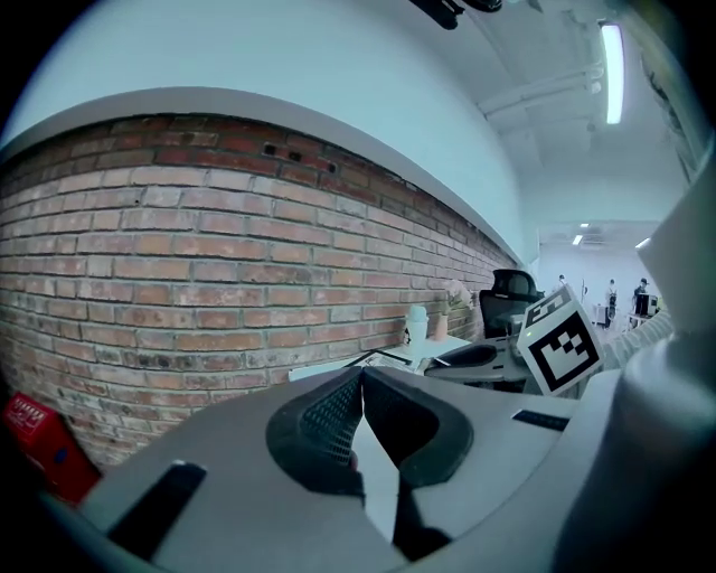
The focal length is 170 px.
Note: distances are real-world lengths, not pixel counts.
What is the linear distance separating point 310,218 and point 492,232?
1.207 m

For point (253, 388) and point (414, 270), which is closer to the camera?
point (253, 388)

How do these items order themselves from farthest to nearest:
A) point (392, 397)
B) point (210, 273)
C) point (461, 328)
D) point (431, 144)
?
point (461, 328)
point (431, 144)
point (210, 273)
point (392, 397)

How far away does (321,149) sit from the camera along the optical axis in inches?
17.32

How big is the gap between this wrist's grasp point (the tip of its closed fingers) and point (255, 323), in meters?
0.395

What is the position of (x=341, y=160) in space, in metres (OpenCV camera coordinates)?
(-0.054, -0.411, 0.480)

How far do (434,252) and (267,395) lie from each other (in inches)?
33.17

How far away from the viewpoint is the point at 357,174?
1.691ft

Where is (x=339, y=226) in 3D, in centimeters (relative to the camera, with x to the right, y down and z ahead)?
(-5.7, -18.1, 50.1)

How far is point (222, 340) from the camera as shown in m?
0.346

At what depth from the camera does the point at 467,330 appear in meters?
1.069

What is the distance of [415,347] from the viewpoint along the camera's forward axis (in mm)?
596

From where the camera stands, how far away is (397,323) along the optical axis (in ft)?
2.182

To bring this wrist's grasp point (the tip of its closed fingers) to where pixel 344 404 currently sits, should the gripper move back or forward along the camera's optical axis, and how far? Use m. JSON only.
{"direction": "back", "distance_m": 0.033}

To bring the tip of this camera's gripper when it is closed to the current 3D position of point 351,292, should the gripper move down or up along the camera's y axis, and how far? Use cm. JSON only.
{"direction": "up", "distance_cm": 3.1}

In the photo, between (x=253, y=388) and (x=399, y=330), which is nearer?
(x=253, y=388)

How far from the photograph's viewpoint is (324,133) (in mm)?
373

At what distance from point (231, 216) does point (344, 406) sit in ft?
1.527

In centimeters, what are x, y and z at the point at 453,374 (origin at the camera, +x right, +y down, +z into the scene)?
(10.6, 9.9, 16.1)

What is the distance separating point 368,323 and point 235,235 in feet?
1.587

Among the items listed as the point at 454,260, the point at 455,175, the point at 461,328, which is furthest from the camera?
the point at 461,328

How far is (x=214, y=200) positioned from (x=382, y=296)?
58.2 centimetres

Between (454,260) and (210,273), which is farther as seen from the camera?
(454,260)

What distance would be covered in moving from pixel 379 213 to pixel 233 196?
18.08 inches

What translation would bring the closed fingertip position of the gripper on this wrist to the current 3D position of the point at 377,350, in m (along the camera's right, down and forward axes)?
(0.063, 0.187, 0.486)

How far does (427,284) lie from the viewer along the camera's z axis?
754mm

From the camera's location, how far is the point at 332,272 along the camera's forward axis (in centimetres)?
50.1
